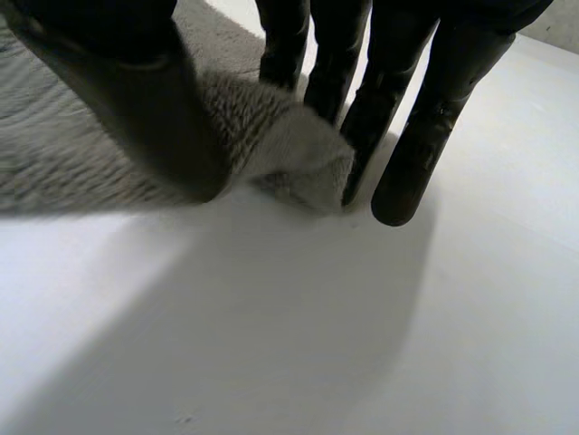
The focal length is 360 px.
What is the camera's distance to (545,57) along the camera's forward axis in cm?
46.0

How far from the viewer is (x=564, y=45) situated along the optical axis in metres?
0.528
